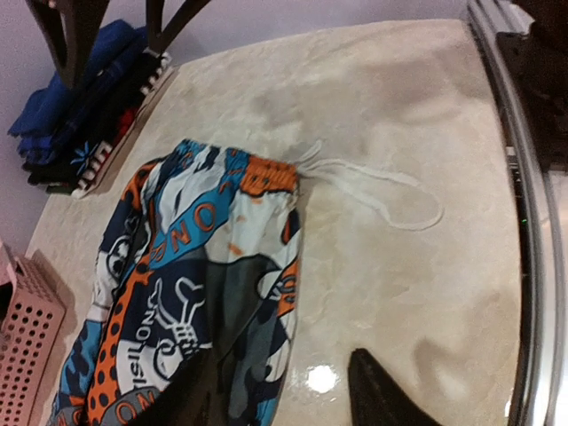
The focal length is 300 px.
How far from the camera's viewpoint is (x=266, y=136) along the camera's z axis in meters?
0.311

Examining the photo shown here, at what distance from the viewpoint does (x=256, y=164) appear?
23.7cm

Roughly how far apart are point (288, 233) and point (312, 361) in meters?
0.097

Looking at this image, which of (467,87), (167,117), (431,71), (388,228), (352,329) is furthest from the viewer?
(167,117)

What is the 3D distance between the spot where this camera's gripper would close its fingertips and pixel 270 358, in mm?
113

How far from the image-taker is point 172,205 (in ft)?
0.841

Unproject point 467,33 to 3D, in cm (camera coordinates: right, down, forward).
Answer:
(23.1, -21.8, 28.3)

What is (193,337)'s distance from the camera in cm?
18.0

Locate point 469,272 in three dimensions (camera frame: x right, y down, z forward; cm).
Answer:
(13.0, 4.4, 17.8)

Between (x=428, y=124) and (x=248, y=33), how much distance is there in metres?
0.360

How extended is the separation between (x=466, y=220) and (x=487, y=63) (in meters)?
0.212

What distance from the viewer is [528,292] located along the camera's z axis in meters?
0.154

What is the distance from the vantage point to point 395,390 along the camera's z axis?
65mm

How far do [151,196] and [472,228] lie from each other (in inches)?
11.12

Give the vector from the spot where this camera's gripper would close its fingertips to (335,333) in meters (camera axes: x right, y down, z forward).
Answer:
(0.037, 0.034, 0.103)

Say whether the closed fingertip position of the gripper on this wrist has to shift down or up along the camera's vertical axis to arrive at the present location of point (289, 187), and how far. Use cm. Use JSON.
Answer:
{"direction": "up", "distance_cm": 6.9}

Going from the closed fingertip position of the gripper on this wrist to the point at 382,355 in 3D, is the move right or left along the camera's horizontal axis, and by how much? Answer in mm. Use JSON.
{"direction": "right", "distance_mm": 66}

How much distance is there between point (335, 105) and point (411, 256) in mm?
176

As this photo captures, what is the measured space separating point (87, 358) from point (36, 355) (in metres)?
0.160

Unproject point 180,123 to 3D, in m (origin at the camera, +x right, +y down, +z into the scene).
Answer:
(-0.139, -0.117, 0.389)

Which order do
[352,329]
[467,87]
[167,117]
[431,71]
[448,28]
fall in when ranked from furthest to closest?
[167,117]
[448,28]
[431,71]
[467,87]
[352,329]

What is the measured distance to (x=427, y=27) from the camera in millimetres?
313

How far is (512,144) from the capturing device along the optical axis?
0.205 m

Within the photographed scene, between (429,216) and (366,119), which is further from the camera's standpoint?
(366,119)

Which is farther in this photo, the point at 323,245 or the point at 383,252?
the point at 323,245

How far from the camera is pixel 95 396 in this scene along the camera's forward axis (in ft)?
0.621

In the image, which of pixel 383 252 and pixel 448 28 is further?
pixel 448 28
